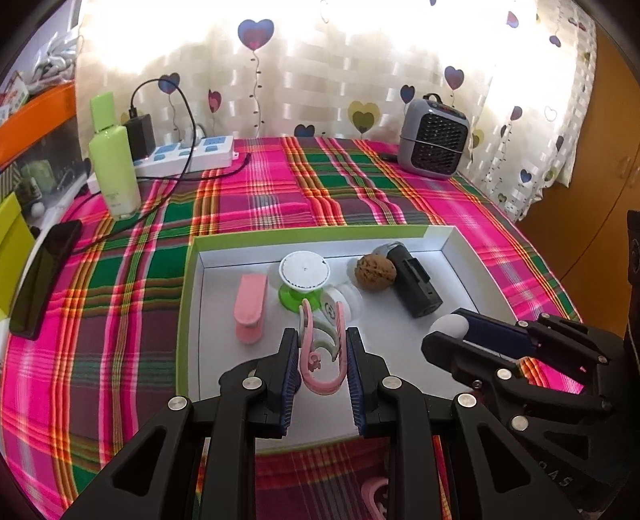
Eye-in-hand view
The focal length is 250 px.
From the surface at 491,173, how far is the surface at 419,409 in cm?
93.3
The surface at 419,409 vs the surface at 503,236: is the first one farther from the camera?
no
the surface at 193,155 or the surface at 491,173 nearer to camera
surface at 193,155
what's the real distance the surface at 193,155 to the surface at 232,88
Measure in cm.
17.6
